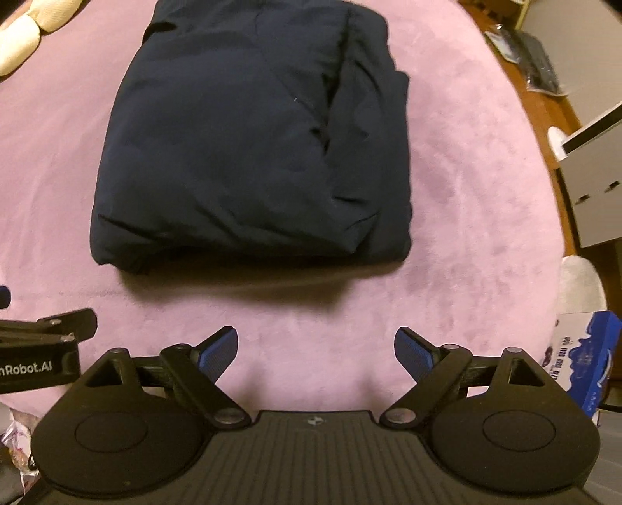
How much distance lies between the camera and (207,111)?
0.16 m

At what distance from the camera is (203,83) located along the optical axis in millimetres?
162

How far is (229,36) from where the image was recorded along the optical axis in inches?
6.78

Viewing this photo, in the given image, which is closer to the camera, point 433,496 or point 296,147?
point 433,496

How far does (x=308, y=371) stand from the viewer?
0.25m

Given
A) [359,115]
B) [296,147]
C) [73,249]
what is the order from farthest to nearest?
[73,249] → [359,115] → [296,147]

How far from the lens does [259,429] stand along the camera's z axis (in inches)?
2.06

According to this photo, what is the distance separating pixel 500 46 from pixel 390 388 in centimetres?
195.6

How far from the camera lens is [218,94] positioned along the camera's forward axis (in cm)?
16.0

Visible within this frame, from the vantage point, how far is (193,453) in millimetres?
43

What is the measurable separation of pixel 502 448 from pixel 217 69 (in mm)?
239

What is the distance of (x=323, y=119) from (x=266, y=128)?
3.9 cm

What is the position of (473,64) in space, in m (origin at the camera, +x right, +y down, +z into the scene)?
(0.249, -0.313, 0.324)

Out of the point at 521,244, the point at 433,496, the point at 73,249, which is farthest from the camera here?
the point at 521,244

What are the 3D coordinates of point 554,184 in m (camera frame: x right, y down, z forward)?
(1.106, -0.366, 0.961)

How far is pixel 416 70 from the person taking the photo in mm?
302

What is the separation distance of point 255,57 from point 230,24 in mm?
65

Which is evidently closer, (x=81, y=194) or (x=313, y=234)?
(x=313, y=234)

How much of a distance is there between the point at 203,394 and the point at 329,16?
30.0 cm

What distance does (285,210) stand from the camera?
15.1 cm

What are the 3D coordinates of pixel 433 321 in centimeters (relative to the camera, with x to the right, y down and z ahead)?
(11.4, 5.6, 26.1)

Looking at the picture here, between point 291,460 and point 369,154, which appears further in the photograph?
point 369,154

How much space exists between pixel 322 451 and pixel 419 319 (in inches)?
9.28
